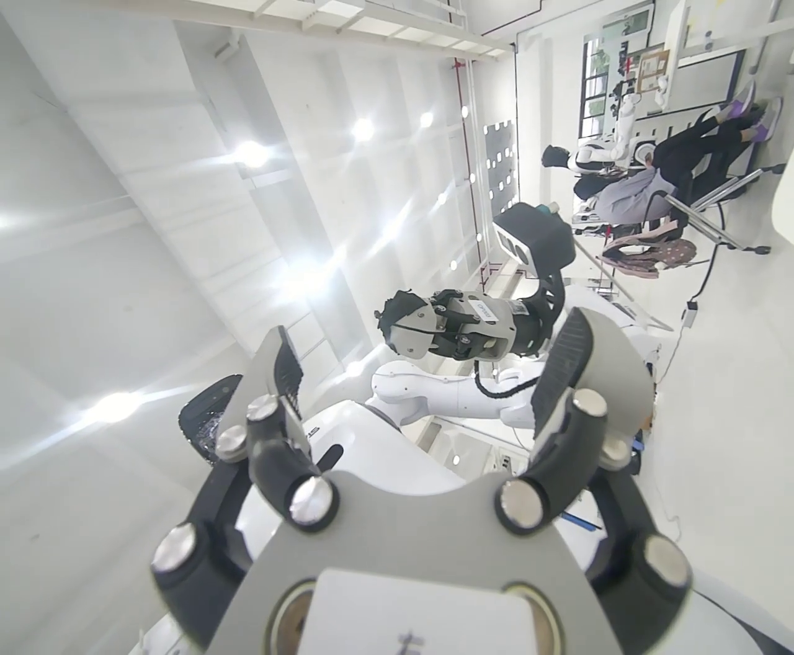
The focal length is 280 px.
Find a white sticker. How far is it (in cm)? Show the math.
Position in the image: (360, 613)
Edge pixels: (309, 611), (530, 611)
Apparent size = 530 − 309 = 221 px
Real size ≈ 3.3 cm
Distance = focal length × real size / apparent size = 280 × 3.3 / 221 = 4.2 cm
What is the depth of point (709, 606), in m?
0.24
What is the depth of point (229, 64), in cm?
358.3
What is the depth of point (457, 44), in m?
5.29
